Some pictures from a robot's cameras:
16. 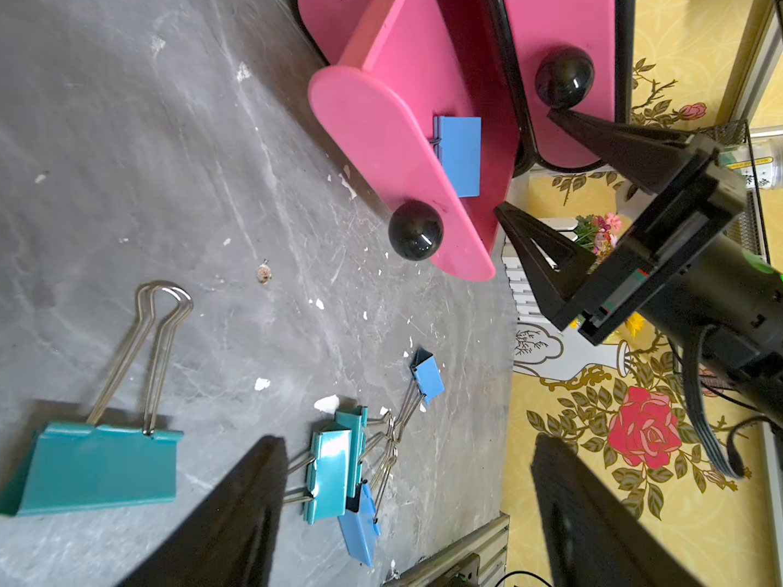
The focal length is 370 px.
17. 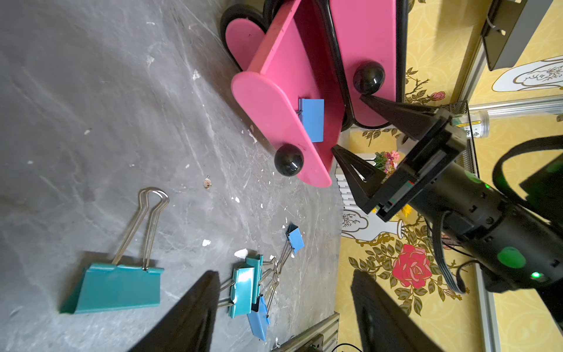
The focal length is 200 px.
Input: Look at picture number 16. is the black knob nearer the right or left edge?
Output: right
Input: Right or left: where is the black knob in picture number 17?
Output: right
